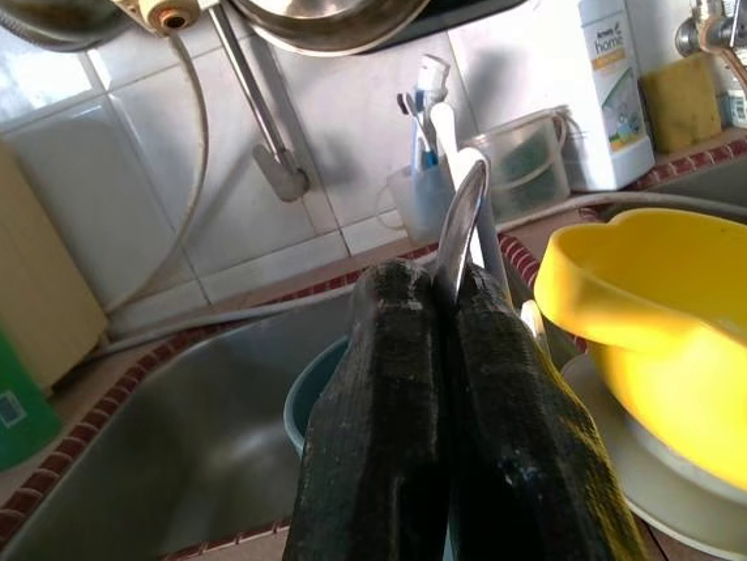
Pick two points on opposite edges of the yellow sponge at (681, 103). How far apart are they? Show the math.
Physical span ≈ 9.1 cm
Endpoints: (673, 63), (690, 145)
Span in the image = sqrt((690 - 673)^2 + (145 - 63)^2) = 84 px
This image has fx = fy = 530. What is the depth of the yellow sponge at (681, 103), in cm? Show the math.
Distance from the camera = focal length * physical span / span in the image = 530 * 9.1 / 84 = 57.4 cm
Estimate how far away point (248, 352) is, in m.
0.58
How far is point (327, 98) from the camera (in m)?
0.60
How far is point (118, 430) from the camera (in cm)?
47.4
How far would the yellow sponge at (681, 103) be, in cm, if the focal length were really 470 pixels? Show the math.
Distance from the camera = focal length * physical span / span in the image = 470 * 9.1 / 84 = 50.9 cm
